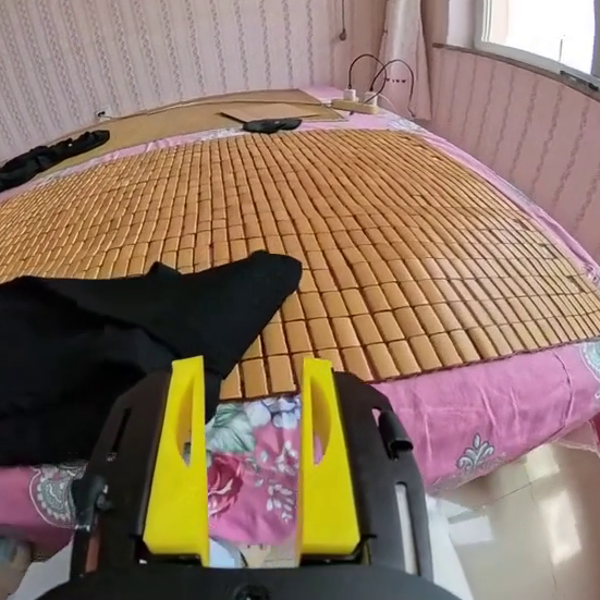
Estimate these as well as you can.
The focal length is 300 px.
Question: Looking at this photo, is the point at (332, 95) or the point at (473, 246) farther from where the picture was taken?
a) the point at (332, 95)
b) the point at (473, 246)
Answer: a

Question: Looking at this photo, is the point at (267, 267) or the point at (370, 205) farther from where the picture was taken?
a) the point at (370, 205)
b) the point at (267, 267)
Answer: a

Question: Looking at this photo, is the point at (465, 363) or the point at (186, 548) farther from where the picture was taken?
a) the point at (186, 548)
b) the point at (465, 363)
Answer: b

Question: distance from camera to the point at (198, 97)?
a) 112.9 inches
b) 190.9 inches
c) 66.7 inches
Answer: c

